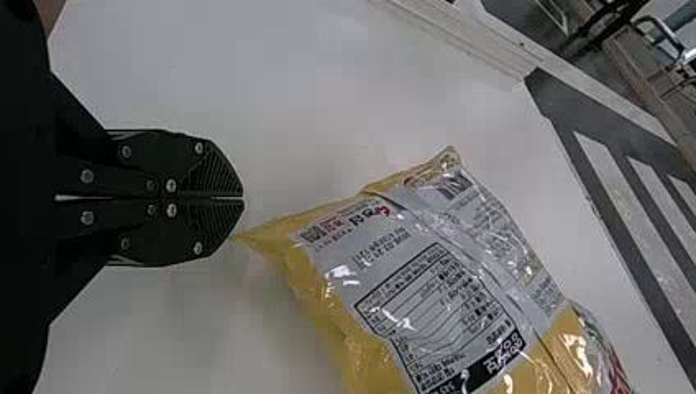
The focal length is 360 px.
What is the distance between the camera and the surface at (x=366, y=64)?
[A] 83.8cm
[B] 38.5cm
B
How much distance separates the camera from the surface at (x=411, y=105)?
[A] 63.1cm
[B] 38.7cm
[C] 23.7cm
B
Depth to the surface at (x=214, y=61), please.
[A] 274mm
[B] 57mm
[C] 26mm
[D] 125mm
A
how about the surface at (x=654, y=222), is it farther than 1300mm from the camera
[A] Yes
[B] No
A
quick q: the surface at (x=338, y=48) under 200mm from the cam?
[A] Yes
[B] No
B
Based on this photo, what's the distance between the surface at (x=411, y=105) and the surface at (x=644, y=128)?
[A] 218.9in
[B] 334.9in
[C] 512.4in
A
